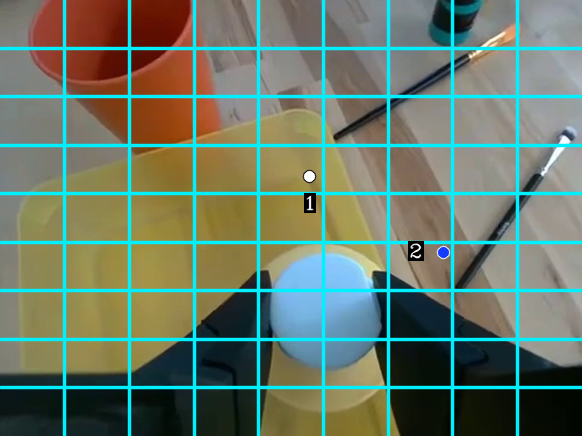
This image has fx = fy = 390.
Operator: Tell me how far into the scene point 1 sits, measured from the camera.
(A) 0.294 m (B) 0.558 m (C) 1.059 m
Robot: A
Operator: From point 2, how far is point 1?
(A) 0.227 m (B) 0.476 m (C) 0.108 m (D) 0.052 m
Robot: C
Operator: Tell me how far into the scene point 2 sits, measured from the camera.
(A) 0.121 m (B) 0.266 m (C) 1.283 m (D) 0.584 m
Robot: B
